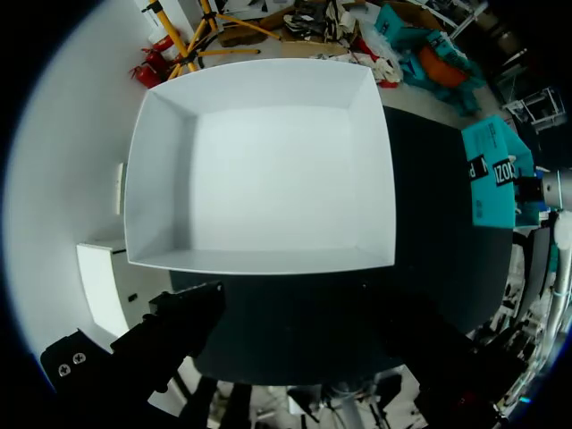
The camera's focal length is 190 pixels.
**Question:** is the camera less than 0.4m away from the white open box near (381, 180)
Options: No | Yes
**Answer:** Yes

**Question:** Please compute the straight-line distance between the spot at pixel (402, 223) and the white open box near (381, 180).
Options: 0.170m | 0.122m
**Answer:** 0.170m

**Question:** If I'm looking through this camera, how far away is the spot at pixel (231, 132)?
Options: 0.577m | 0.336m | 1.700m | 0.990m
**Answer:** 0.336m

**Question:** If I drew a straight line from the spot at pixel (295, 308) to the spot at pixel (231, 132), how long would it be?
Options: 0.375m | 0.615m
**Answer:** 0.375m

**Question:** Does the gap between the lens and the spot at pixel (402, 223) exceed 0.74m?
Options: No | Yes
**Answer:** No

